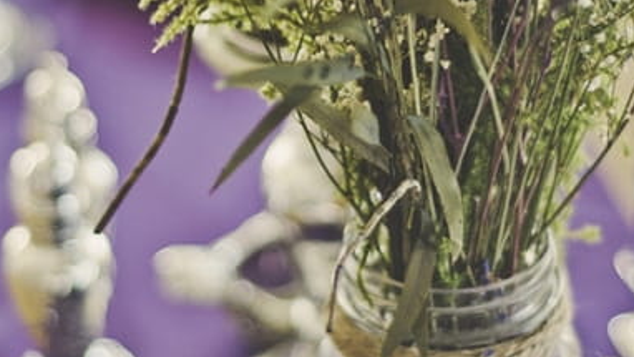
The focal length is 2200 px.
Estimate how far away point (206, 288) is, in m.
0.99
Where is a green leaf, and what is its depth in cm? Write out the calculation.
Position in the image: (440, 176)
Edge pixels: (420, 113), (462, 251)
Size in pixels = √((462 − 420)² + (251 − 113)²) = 144 px
Actual size ≈ 4.5 cm
Depth = focal length × actual size ÷ size in pixels = 2200 × 4.5 ÷ 144 = 68.8 cm
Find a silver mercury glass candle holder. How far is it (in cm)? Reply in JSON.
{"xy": [268, 309], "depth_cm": 99.0}
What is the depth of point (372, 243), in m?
0.75
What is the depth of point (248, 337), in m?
1.00
